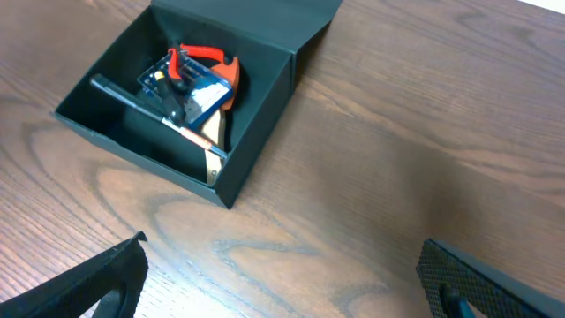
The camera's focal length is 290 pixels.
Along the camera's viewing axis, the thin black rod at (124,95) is 30 cm out.
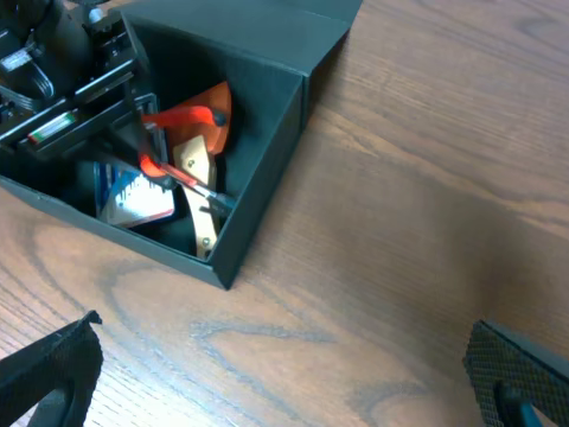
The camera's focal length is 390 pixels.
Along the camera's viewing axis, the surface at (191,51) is 36 cm out.
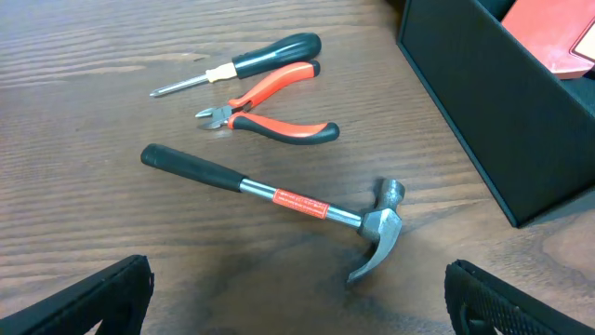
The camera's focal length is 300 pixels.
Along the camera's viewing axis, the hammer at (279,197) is 19 cm out.
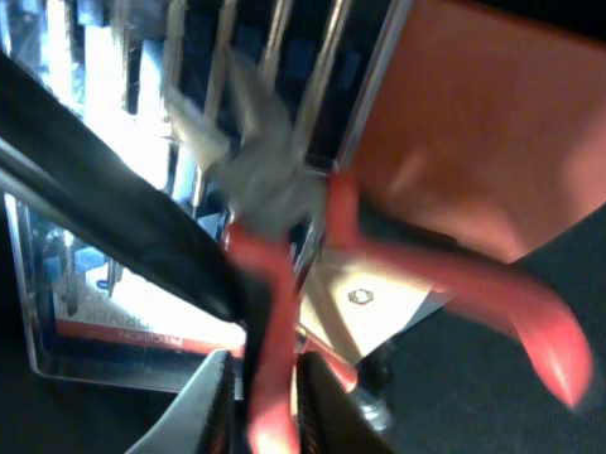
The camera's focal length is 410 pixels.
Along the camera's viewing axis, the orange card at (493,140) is 9 cm out.
